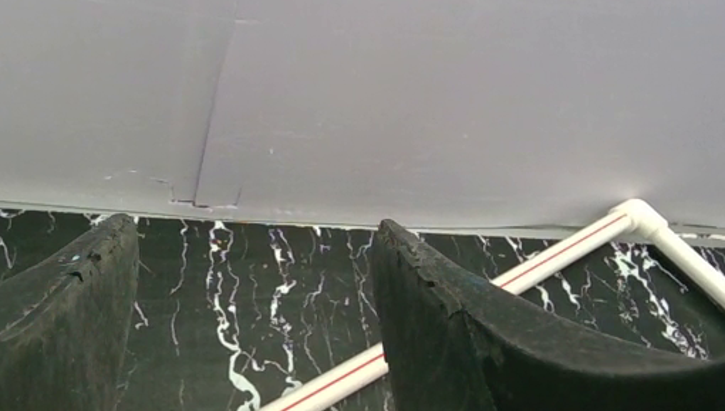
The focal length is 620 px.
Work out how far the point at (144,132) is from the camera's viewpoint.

53.5 cm

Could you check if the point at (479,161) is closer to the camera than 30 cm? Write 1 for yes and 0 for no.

0

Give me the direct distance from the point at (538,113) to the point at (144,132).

37.7 cm

